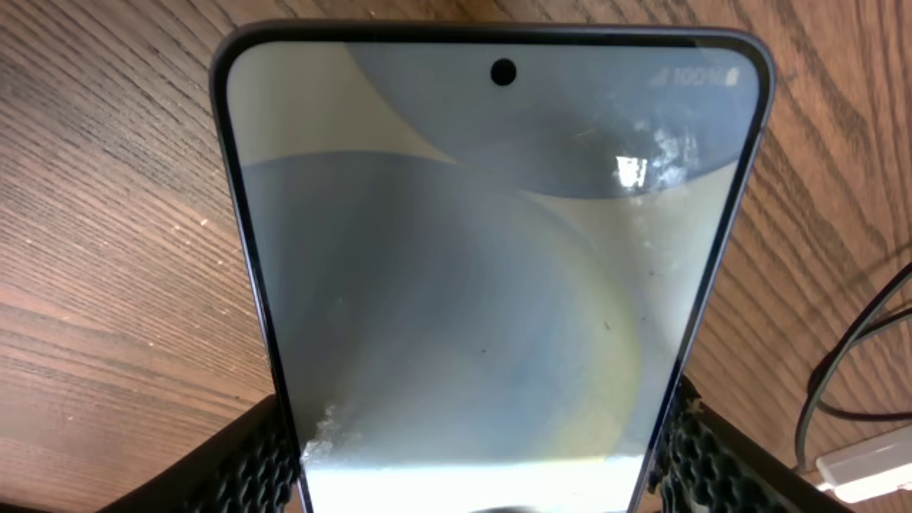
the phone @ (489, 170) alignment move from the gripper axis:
Right 0.6cm, up 5.4cm
